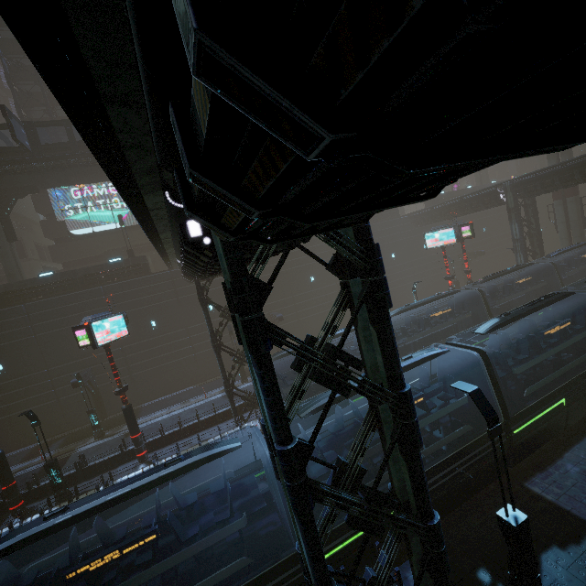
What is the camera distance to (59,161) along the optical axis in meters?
26.6

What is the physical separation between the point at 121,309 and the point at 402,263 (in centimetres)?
3373

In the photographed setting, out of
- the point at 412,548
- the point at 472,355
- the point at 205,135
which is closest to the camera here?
the point at 205,135

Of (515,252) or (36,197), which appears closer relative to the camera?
(515,252)

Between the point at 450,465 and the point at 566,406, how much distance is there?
21.7ft

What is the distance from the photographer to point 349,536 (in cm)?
847

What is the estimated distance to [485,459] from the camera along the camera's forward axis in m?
10.5

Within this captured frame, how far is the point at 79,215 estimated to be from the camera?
116ft

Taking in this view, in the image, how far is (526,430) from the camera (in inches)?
442

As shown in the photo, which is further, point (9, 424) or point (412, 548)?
point (9, 424)

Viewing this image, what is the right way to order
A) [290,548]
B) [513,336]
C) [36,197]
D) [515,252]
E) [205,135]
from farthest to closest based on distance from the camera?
1. [36,197]
2. [515,252]
3. [513,336]
4. [290,548]
5. [205,135]

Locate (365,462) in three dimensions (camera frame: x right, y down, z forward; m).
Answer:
(2.85, 6.66, 11.48)

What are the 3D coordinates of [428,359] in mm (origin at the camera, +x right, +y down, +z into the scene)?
(5002, 2459, 10852)

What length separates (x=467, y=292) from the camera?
21.0 meters

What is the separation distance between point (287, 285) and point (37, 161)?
2582 centimetres

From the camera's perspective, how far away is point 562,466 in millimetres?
10844

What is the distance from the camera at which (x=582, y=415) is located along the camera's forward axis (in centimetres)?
1288

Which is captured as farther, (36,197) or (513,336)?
(36,197)

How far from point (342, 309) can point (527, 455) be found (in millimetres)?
11375

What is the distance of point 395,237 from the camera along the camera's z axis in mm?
38906

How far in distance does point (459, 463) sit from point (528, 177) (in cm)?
3059

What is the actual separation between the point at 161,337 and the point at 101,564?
79.6 ft

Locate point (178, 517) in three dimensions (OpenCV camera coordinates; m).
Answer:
(-3.38, 6.61, 8.62)
